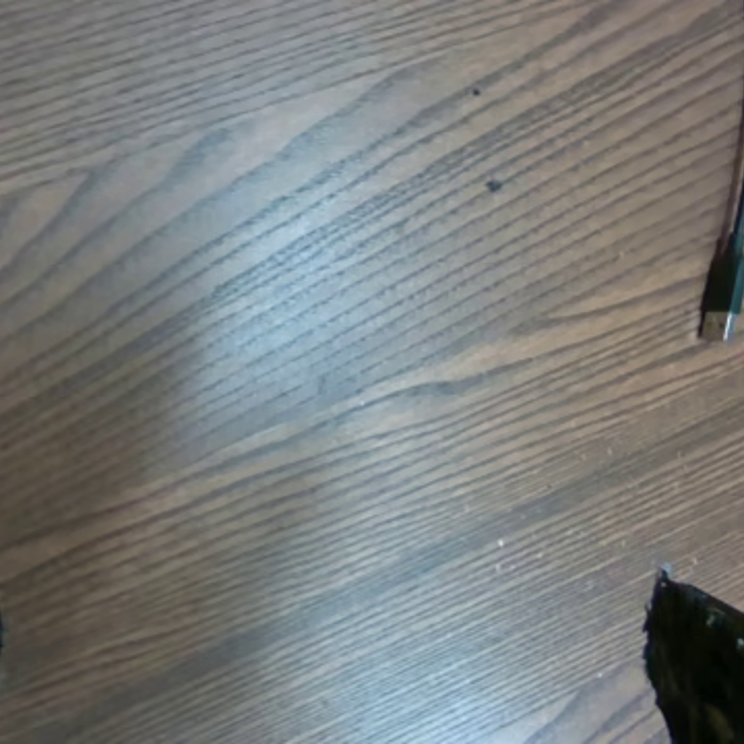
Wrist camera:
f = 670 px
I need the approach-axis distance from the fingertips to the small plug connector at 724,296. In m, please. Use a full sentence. The remaining forward travel before the fingers are even with the small plug connector at 724,296 is 0.222 m.
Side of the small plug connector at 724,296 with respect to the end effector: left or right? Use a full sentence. To reach the small plug connector at 724,296, the hand has to go right.
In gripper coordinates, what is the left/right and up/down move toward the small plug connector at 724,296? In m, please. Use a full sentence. The alignment correction needed for the small plug connector at 724,296 in the tool frame is 0.180 m to the right and 0.031 m down.
